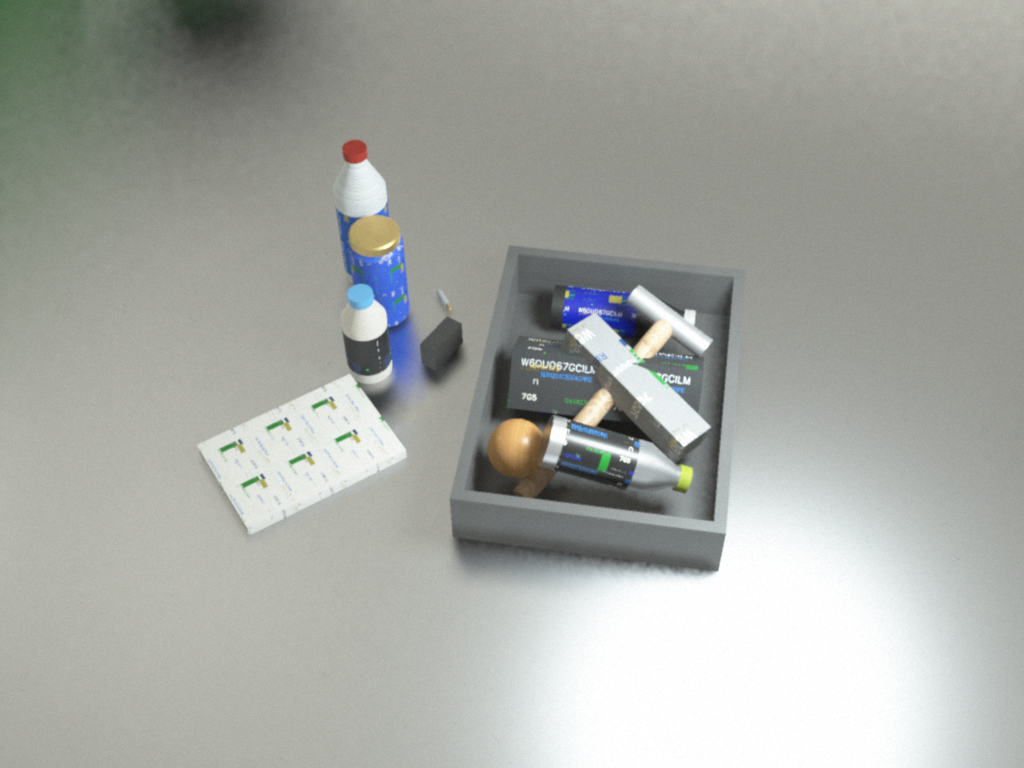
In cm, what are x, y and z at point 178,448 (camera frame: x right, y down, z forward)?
(-39.8, 7.7, 163.0)

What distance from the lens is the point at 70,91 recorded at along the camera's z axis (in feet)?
6.807

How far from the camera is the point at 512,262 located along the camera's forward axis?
5.644 ft

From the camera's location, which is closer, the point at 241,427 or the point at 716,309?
the point at 241,427

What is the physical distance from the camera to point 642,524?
146.5 centimetres

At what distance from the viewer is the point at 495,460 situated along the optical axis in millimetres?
1524

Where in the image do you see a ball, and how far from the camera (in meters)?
[515, 448], 1.510 meters

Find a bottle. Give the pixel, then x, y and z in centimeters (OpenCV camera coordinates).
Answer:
(609, 458), at (10.5, 8.0, 147.4)

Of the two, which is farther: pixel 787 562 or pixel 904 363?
pixel 904 363

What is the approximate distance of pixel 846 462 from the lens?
1605 mm

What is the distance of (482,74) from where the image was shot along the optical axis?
2091 mm

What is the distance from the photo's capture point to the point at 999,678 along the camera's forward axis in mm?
1422

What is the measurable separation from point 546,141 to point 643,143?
141mm

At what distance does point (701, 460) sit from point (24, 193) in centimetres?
103.0

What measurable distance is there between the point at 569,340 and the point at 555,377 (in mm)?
46

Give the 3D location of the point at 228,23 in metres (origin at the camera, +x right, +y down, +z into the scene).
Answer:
(-0.454, -0.577, 2.183)

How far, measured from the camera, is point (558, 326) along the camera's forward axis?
1717 millimetres

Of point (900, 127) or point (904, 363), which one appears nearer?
point (904, 363)

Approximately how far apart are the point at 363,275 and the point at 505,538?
0.383m
